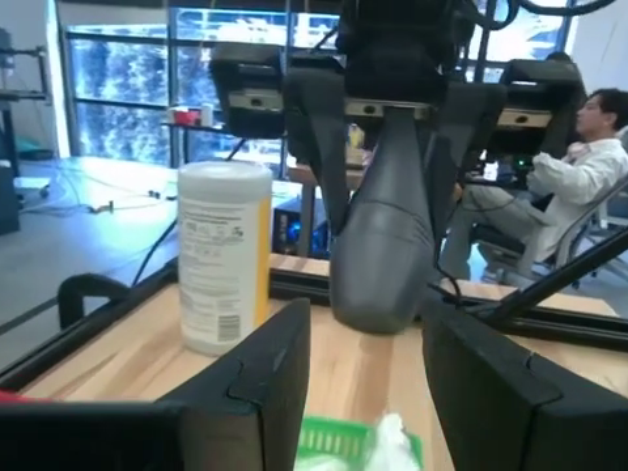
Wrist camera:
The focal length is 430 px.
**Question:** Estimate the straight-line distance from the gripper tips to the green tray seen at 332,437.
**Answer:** Measured at the fingertips, my distance to the green tray seen at 332,437 is 10 inches.

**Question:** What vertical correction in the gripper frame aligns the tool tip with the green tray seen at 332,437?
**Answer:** The up/down move of the end effector in its own frame that lines it up with the green tray seen at 332,437 is 8 inches down.

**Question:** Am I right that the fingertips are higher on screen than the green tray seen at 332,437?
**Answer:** Yes.

